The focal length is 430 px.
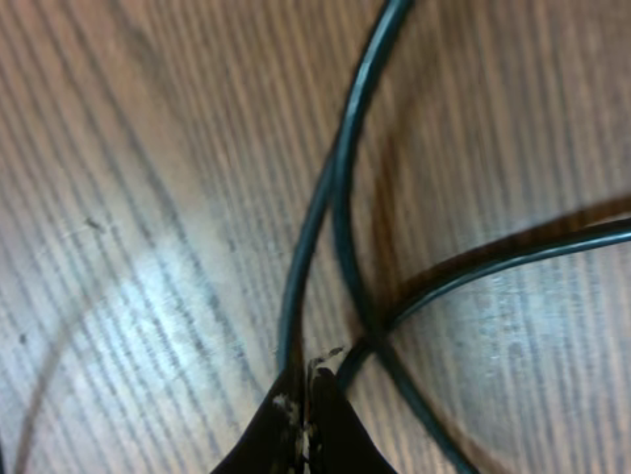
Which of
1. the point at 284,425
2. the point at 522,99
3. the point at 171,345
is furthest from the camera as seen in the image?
the point at 171,345

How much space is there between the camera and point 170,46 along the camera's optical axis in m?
0.108

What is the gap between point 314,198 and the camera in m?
0.110

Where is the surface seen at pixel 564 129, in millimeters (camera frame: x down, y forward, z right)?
(-25, 99, 58)

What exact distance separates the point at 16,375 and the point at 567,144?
0.561 ft

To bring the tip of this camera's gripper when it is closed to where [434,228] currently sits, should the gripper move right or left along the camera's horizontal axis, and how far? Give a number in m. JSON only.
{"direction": "right", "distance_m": 0.032}

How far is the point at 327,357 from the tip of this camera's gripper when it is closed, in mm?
24

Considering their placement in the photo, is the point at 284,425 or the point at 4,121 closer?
the point at 284,425

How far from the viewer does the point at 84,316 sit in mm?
126

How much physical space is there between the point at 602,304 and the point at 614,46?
2.38 inches

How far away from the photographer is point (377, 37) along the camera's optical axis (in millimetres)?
100

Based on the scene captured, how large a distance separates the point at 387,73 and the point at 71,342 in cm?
11.9

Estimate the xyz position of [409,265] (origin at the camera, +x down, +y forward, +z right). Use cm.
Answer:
(0.7, 11.0, 2.4)

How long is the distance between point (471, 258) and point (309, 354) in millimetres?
50

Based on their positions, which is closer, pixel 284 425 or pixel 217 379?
pixel 284 425

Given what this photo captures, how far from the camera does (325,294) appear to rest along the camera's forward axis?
115 millimetres

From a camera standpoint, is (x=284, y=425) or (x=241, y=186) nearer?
(x=284, y=425)

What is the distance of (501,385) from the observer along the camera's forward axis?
11.3 cm

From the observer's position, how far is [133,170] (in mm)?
115

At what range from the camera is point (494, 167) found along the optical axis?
103 mm

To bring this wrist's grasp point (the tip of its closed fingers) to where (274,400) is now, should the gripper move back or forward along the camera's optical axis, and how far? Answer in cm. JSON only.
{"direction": "back", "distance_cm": 2.1}

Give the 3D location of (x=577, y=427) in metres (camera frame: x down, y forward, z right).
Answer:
(0.051, 0.113, 0.070)

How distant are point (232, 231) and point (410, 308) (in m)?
0.051

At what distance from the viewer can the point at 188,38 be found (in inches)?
4.20

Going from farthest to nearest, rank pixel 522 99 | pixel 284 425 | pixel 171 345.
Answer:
pixel 171 345, pixel 522 99, pixel 284 425

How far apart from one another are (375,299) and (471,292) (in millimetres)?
24

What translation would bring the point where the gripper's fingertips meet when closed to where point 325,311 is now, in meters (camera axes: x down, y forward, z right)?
(-0.014, 0.021, 0.004)
